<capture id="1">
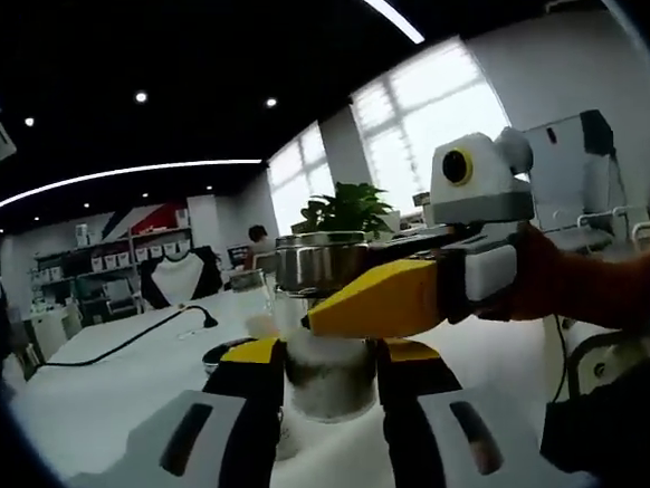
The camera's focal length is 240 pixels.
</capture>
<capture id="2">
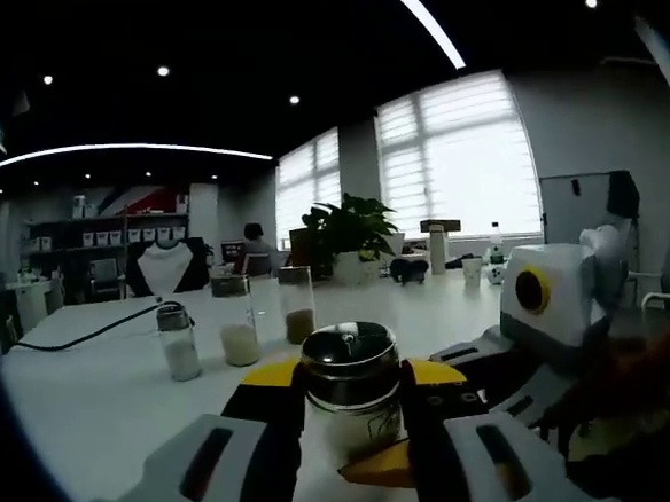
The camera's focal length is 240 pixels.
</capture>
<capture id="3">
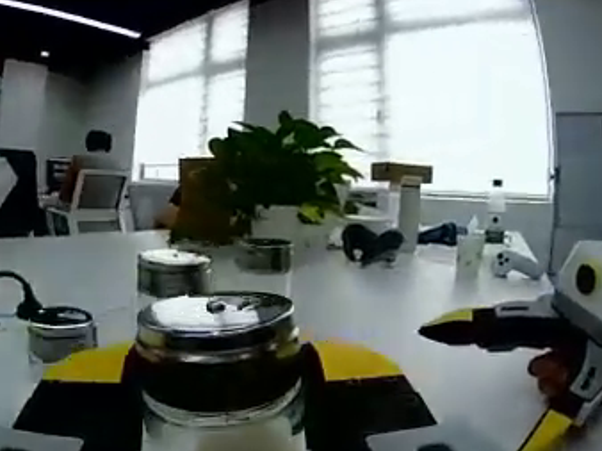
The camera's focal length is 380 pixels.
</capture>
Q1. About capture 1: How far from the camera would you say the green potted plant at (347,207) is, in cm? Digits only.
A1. 95.0

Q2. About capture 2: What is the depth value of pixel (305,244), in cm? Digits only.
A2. 106.8

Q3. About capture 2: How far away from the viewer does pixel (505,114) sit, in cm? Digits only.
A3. 161.8

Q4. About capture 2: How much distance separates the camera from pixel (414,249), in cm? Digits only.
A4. 169.6

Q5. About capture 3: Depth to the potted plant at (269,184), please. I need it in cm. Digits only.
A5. 92.0

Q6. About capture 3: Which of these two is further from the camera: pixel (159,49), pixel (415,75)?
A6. pixel (159,49)

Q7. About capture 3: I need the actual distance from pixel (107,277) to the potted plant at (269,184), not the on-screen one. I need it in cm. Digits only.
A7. 46.1

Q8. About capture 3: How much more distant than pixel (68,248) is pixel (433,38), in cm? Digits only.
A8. 141.6

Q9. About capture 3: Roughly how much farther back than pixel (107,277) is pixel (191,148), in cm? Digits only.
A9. 287.0

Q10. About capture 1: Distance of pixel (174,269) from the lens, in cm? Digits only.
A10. 104.4

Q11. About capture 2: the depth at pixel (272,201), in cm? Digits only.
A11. 444.9

